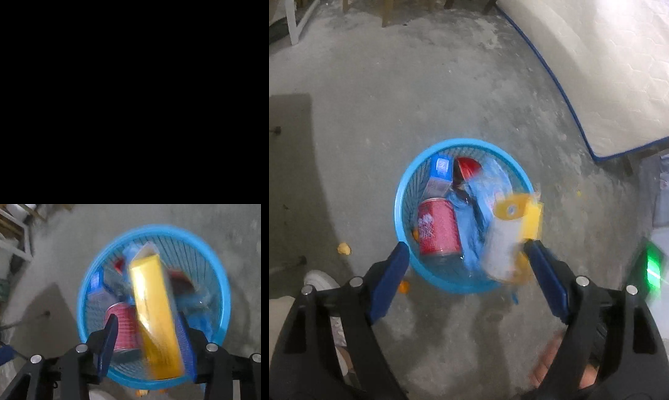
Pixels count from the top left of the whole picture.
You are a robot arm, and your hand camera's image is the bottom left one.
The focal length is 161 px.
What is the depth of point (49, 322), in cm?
61.5
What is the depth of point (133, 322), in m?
0.22
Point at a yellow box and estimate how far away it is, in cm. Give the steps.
Location: (155, 312)
Endpoints: (136, 315), (175, 308)
Span in pixels = √((175 - 136)² + (315 - 308)²) = 40 px
True span ≈ 3.4 cm
Depth = focal length × true span / span in pixels = 161 × 3.4 / 40 = 13.7 cm
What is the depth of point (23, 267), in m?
0.94
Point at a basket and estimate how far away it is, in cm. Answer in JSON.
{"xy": [223, 289], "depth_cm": 17.7}
